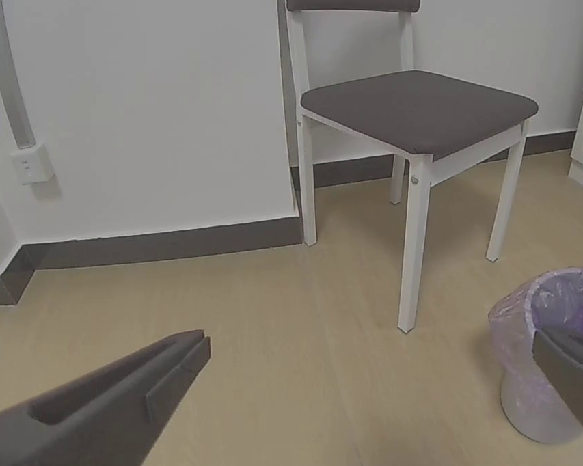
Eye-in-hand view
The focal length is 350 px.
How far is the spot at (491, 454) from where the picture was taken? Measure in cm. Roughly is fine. 49
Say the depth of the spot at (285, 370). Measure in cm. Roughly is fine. 69
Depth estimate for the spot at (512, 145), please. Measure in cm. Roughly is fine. 62
